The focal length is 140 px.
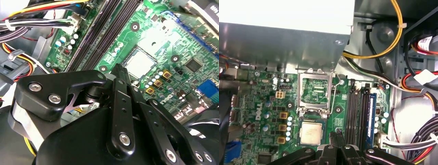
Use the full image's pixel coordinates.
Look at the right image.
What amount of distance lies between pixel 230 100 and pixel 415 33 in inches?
10.34

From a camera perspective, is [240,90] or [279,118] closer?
[240,90]

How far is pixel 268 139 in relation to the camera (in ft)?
0.676

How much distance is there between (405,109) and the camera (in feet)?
0.745

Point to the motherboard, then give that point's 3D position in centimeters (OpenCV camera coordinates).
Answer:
(339, 100), at (1.7, 2.5, 21.3)

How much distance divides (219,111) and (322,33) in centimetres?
15.1

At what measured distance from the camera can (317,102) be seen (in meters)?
0.212

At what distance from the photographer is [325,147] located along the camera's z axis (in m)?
0.107

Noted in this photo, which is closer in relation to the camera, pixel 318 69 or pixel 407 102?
pixel 318 69

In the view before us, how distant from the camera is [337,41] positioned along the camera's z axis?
0.085 m

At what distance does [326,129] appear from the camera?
210 mm

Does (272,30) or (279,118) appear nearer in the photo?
(272,30)

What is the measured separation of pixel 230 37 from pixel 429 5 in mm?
234

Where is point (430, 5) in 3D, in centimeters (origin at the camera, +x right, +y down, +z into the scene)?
(13.7, -10.5, 17.9)

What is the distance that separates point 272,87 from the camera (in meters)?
0.211

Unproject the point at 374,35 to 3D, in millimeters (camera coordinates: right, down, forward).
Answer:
(79, -83, 231)

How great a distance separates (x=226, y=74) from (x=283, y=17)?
15.4 cm

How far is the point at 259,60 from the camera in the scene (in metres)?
0.173
